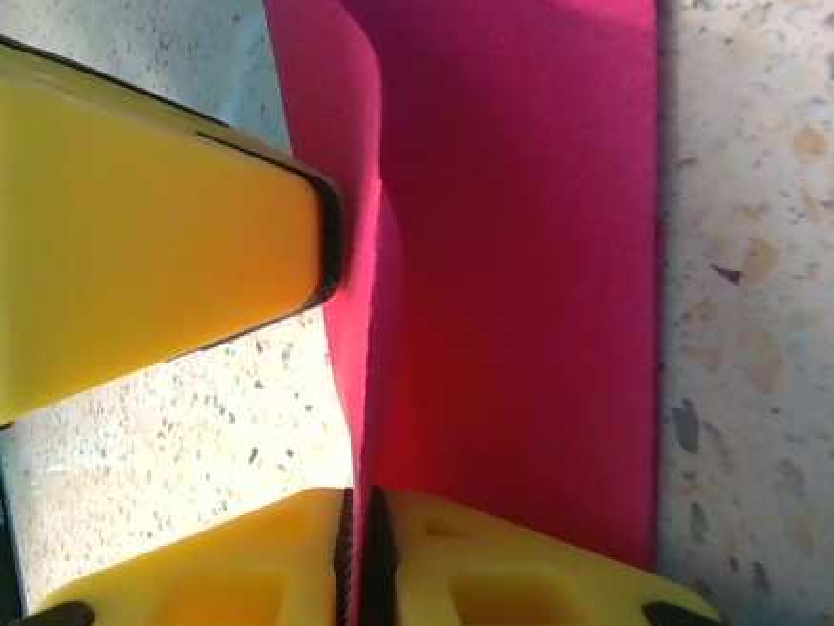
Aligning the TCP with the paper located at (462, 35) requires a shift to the right.
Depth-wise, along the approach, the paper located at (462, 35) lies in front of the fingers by 38 mm.
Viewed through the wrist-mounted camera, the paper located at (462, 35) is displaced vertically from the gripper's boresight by 53 mm up.
